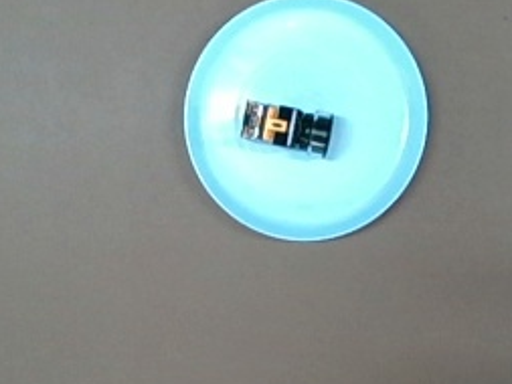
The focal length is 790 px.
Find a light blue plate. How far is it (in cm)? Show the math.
Position in the image: (316, 53)
Edges: (185, 117), (428, 117)
Apparent size = 428 - 185 = 243 px
True size: about 18.7 cm
Depth = focal length * true size / apparent size = 790 * 18.7 / 243 = 60.8 cm
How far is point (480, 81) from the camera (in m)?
0.607
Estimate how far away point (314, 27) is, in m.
0.596
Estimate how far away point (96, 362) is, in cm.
65.3
